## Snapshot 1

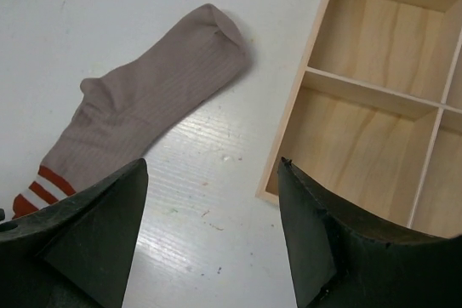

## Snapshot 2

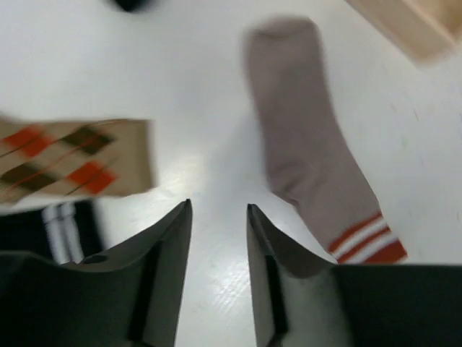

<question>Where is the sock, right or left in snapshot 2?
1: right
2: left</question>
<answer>1</answer>
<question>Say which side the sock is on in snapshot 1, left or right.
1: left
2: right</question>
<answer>1</answer>
